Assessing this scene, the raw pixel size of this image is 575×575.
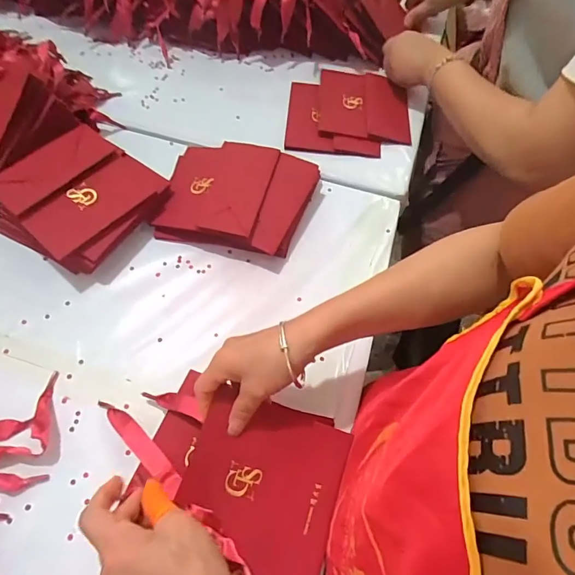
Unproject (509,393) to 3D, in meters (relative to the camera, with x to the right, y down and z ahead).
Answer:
(0.092, 0.044, 0.170)

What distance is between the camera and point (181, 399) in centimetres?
40.7

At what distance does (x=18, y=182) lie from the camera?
47.5 cm

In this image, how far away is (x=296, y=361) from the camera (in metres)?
0.334

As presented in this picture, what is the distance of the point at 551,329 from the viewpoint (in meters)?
0.169

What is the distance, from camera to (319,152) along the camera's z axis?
59.2 centimetres

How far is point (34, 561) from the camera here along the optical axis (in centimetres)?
37.5

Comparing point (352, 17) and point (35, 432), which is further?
point (352, 17)

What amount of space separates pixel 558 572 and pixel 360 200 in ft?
1.601

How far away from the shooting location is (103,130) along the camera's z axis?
61.0 cm

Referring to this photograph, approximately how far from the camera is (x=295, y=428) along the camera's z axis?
384 mm

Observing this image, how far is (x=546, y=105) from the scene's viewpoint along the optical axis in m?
0.429

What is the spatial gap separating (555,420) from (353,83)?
0.617m

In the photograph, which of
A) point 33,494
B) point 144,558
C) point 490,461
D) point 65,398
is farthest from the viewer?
point 65,398

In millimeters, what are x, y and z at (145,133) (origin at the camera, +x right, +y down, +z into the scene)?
(-209, -226, 605)

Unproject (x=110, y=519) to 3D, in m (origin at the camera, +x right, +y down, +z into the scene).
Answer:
(-0.118, 0.154, 0.274)

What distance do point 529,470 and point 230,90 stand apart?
64.6 cm

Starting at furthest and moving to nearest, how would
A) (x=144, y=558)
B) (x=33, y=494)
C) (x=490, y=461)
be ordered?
(x=33, y=494)
(x=144, y=558)
(x=490, y=461)

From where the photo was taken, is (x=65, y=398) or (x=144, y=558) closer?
(x=144, y=558)

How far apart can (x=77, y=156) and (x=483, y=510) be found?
52.9cm

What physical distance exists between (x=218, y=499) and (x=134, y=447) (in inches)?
3.86

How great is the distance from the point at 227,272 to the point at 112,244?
13.7cm

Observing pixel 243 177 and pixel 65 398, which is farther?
pixel 243 177
